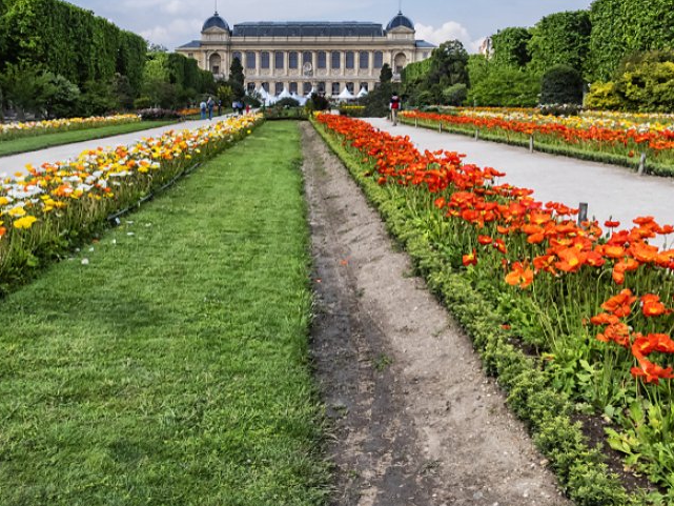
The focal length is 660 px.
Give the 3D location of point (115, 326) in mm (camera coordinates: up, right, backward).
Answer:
(-502, -1515, -4423)

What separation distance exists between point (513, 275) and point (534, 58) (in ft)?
136

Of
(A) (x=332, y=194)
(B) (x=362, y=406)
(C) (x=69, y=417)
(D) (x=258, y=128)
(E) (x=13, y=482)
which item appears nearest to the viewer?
(E) (x=13, y=482)

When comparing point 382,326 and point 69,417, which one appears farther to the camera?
point 382,326

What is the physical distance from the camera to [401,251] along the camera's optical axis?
6671 millimetres

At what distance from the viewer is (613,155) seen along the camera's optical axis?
45.3ft

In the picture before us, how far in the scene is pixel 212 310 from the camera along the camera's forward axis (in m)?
4.89

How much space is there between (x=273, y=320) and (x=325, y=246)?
9.78 ft

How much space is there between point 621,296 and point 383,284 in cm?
317

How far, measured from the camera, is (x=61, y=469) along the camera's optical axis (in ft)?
9.14

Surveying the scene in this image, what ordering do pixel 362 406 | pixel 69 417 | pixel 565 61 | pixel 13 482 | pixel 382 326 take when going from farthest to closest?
pixel 565 61, pixel 382 326, pixel 362 406, pixel 69 417, pixel 13 482

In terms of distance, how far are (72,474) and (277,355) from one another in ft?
5.50

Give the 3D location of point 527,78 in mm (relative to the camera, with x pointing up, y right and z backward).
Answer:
(10784, 11636, -41955)

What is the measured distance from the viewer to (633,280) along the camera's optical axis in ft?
13.2

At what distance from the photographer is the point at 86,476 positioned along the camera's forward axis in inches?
109

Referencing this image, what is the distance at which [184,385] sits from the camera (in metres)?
3.66

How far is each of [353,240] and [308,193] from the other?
3.97m

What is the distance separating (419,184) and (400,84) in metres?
67.4

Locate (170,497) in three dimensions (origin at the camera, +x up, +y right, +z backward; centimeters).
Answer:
(-100, -69, -270)

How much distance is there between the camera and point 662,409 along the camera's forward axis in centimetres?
294

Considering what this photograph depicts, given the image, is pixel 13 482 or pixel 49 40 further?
pixel 49 40

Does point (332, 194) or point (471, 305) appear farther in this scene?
point (332, 194)

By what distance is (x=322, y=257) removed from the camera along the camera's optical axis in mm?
7239
